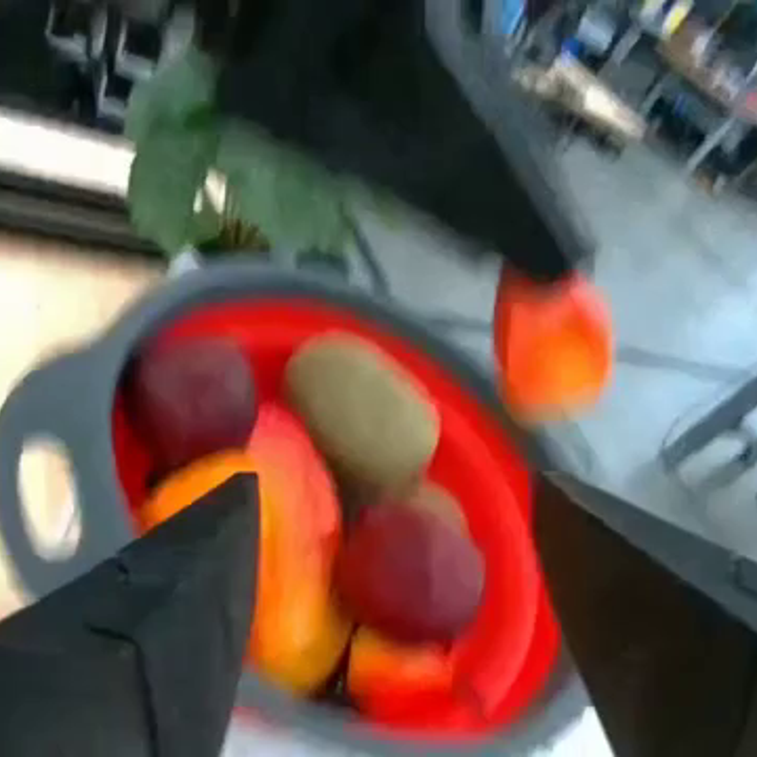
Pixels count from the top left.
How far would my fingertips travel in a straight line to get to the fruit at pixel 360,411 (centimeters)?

15.9 cm

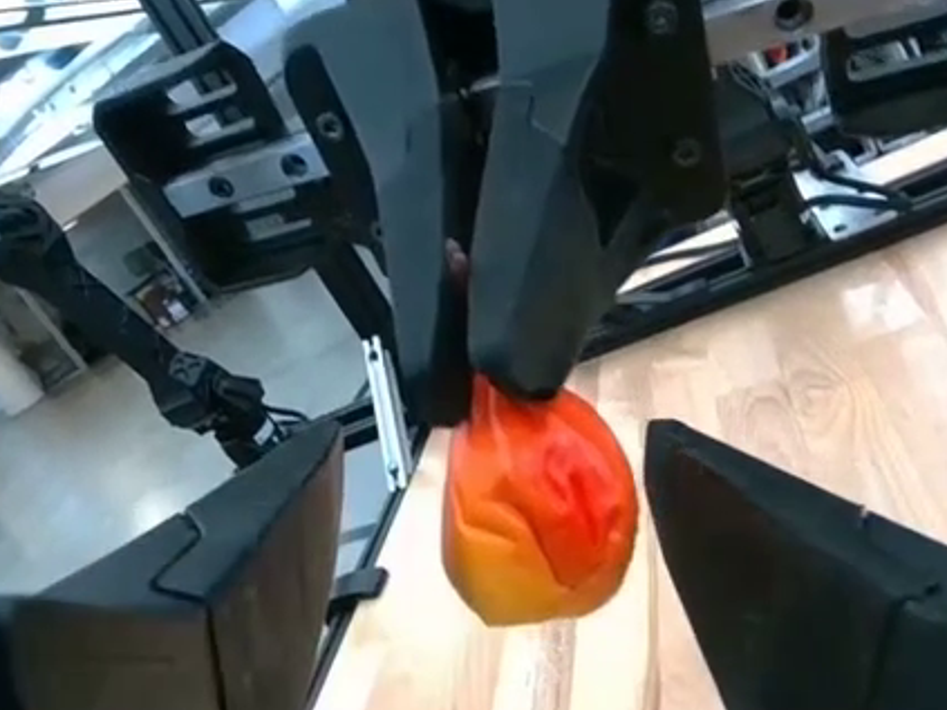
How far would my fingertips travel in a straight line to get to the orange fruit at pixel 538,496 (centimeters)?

2.5 cm

